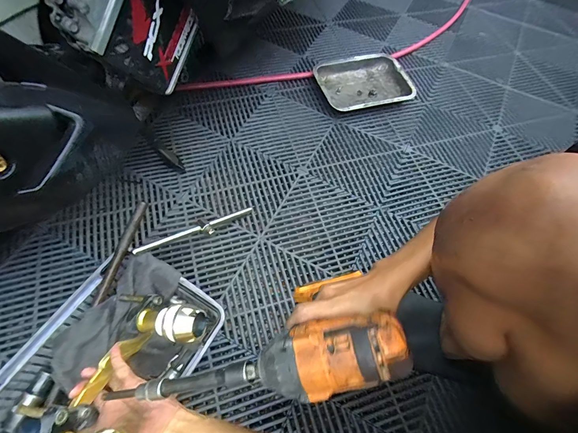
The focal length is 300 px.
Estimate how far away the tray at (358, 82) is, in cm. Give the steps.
Opposite edges: (320, 89), (406, 74)
Physical span ~ 24.6 cm
Span in the image = sqrt((406 - 320)**2 + (89 - 74)**2) = 87 px
Distance from the camera = focal length * physical span / span in the image = 300 * 24.6 / 87 = 84.8 cm
